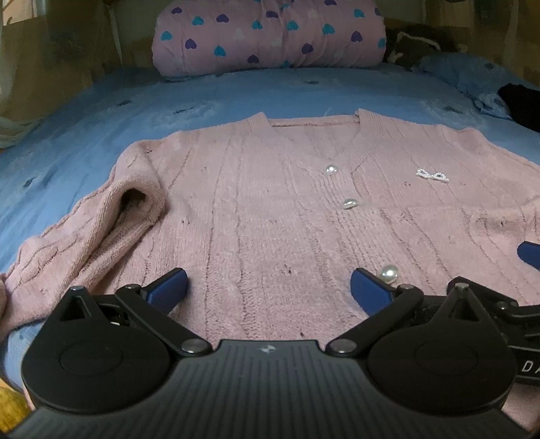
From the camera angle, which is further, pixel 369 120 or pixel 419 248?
pixel 369 120

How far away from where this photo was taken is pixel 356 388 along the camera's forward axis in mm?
43

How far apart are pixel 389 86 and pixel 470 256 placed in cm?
58.0

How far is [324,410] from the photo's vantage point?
0.038 m

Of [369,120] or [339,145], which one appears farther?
[369,120]

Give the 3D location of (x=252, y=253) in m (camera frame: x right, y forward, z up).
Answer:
(-0.011, 0.158, -0.026)

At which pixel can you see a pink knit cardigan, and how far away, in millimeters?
(276, 209), 198 millimeters

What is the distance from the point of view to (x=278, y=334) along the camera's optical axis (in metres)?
0.113

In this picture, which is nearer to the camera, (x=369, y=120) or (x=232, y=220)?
(x=232, y=220)

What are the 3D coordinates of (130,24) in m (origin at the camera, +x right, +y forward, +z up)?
(-0.843, 1.030, 1.129)

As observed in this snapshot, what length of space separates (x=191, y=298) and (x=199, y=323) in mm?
17

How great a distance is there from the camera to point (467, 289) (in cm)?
7.8

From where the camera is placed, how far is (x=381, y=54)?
2.344 ft

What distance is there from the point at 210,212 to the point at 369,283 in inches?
5.26

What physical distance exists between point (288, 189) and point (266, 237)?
0.066 metres

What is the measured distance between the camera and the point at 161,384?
0.142ft

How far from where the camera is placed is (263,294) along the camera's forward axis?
0.438ft

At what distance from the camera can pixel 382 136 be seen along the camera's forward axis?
29.5cm
